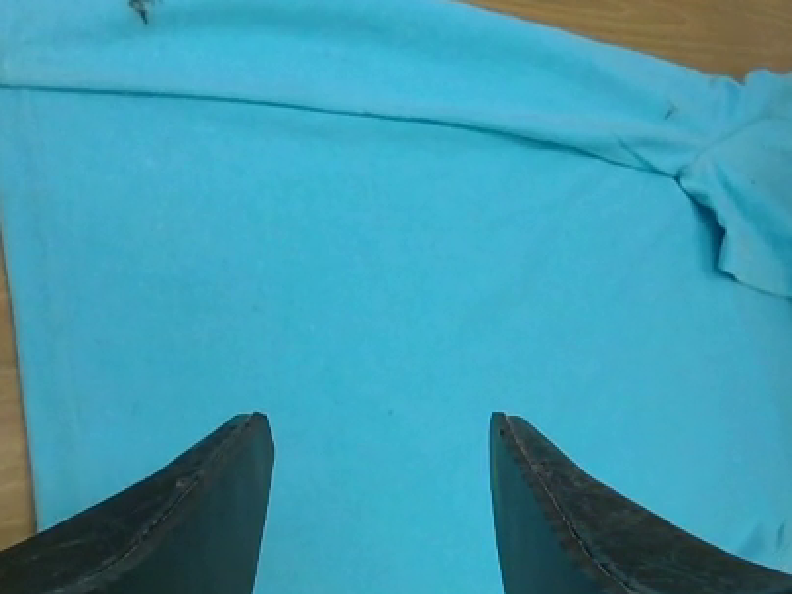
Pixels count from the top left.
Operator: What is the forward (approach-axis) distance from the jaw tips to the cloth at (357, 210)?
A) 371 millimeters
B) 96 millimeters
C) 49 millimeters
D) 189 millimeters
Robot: D)
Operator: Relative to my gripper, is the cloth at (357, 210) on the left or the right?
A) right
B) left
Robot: B)
